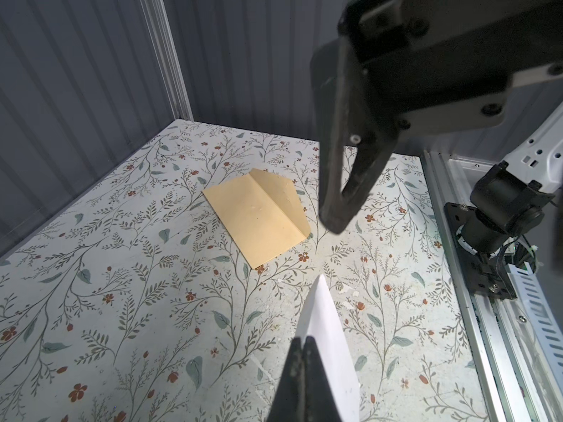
Question: Which sits further from the lens, the tan envelope or the letter?
Answer: tan envelope

Question: What's the tan envelope's width? In cm, please.
Answer: 14.9

Question: What distance is there between the letter @ (324,333) and the tan envelope @ (256,218)? In cm, please.
Answer: 36.7

